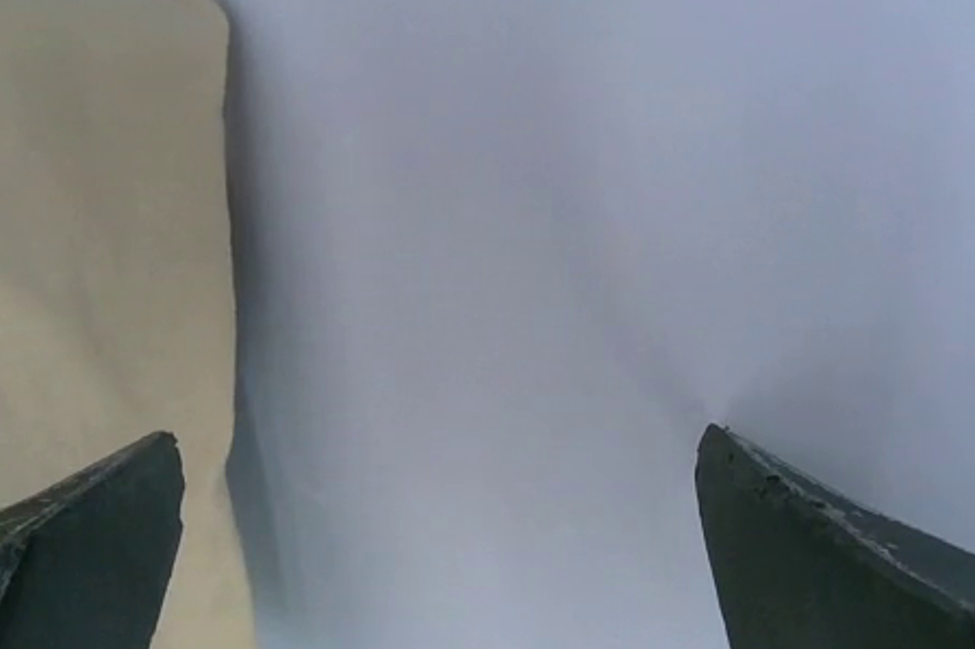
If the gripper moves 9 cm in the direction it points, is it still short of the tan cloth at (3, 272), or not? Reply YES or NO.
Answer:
NO
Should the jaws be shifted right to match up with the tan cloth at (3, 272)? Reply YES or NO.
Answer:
NO
